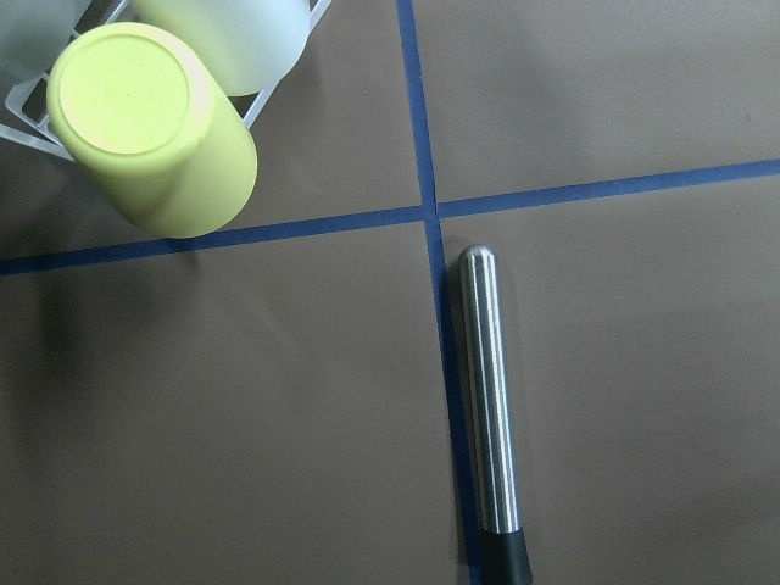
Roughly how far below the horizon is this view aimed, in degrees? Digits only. 89
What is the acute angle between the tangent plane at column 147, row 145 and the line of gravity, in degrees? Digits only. 80
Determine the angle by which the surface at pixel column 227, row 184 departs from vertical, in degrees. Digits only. 7
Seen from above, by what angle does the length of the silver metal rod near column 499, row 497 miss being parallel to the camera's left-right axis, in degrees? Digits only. 85
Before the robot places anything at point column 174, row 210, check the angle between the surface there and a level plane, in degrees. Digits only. 78
